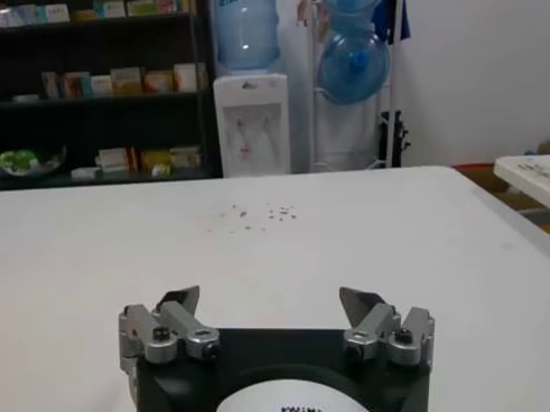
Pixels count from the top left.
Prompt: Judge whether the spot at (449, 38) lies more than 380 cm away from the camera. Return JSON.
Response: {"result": false}

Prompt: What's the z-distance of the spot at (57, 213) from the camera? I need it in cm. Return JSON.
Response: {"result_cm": 53.1}

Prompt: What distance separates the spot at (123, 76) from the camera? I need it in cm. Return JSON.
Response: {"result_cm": 169.3}

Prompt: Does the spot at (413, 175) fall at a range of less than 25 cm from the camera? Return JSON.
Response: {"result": false}

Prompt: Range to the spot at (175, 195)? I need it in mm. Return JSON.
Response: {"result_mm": 572}

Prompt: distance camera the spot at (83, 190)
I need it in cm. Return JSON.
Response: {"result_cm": 61.0}

